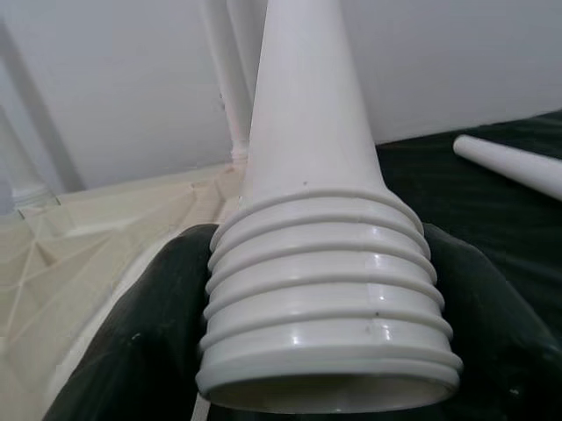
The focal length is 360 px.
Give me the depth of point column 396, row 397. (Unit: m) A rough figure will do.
0.07 m
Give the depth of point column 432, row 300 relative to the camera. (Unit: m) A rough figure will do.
0.06 m
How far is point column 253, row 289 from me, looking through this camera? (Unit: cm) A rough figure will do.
6 cm
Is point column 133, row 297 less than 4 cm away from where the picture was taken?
no
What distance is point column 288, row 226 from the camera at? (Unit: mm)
61 mm
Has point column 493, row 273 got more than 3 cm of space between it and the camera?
yes
